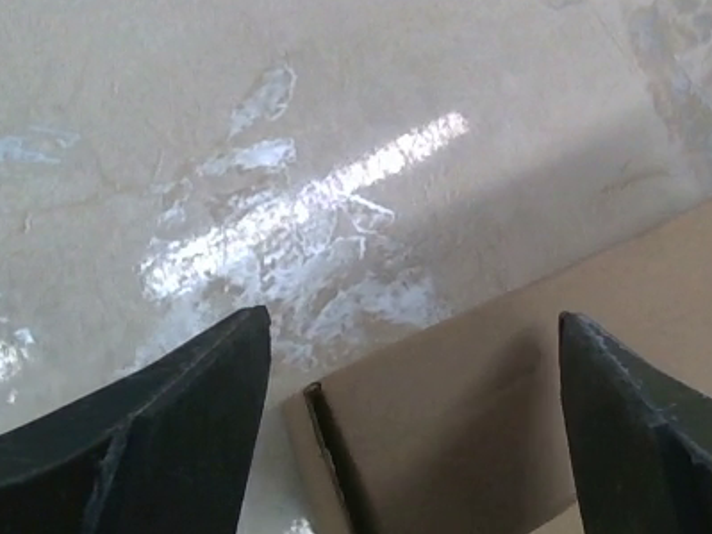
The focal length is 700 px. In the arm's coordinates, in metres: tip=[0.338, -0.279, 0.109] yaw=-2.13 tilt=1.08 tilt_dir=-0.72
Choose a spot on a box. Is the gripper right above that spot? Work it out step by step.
Box: pixel (432, 456)
Where the gripper would land: (410, 326)
Gap right in the picture ~ 0.005 m
Gap up in the picture ~ -0.026 m
Picture right, in the arm's axes = (cos(yaw), sin(yaw)) = (cos(-2.13), sin(-2.13)) = (-0.531, -0.848)
Picture up, in the arm's axes = (-sin(yaw), cos(yaw)) = (0.848, -0.531)
Move = gap right * picture right + gap up * picture up = 0.005 * (-0.531, -0.848) + (-0.026) * (0.848, -0.531) = (-0.025, 0.010) m
New position = tip + move = (0.338, -0.279) + (-0.025, 0.010) = (0.313, -0.269) m
Length of the move = sqrt((-0.025)**2 + 0.010**2) = 0.027 m
Lined up (within 0.02 m)? 0.027 >= 0.02, so no
